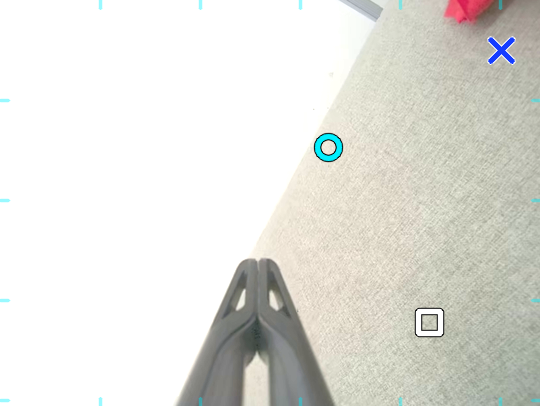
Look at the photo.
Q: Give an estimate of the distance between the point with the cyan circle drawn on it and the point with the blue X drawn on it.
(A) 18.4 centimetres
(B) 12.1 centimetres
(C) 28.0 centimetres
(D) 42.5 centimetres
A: A
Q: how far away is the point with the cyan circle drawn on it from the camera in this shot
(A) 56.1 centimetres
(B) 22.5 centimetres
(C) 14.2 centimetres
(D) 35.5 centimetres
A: D
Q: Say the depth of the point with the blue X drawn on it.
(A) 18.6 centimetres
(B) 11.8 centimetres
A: A
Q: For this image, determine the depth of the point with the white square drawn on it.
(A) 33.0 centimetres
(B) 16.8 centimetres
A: B
